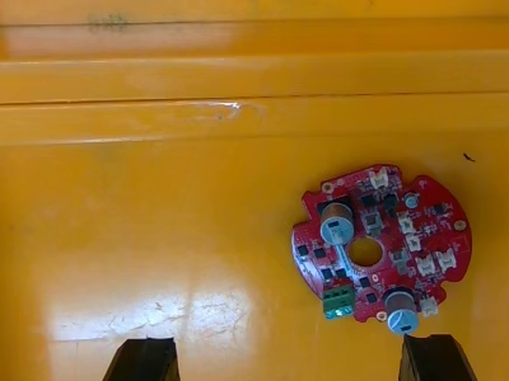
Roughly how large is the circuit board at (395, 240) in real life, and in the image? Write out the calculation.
Physical span ≈ 9.2 cm
Edges: (293, 254), (470, 231)
Apparent span = sqrt((470 - 293)^2 + (254 - 231)^2) = 178 px
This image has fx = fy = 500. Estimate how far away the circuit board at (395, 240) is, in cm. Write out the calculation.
Depth = focal length * physical span / apparent span = 500 * 9.2 / 178 = 25.8 cm
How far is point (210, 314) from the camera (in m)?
0.276
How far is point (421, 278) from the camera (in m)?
0.262
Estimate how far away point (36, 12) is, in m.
0.225
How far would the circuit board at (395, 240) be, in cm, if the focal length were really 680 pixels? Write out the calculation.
Depth = focal length * physical span / apparent span = 680 * 9.2 / 178 = 35.1 cm
